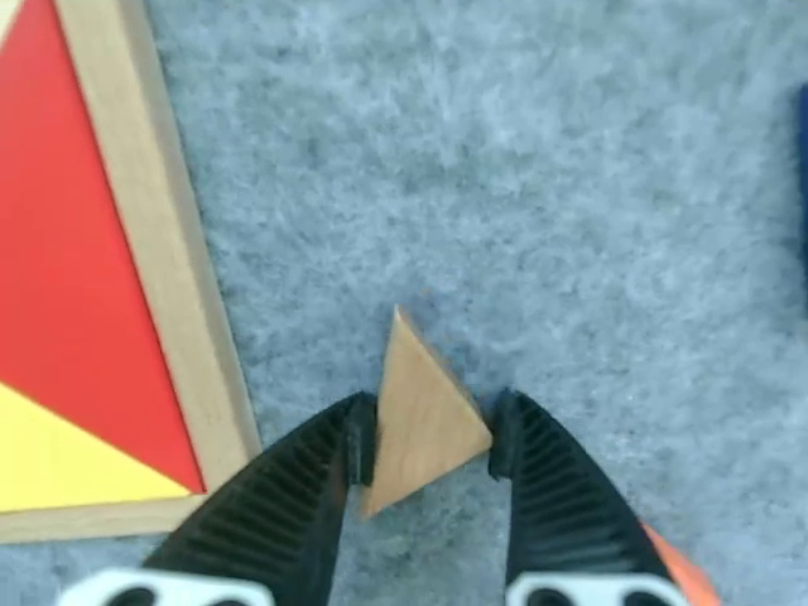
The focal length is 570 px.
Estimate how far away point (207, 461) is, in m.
0.115
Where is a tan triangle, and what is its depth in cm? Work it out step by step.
Pixel: (433, 429)
Edge pixels: (378, 411), (486, 428)
Size in pixels = √((486 − 378)² + (428 − 411)²) = 109 px
Actual size ≈ 2.1 cm
Distance from the camera = focal length × actual size ÷ size in pixels = 570 × 2.1 ÷ 109 = 11.0 cm
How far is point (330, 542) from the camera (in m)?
0.092
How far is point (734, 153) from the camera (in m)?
0.098
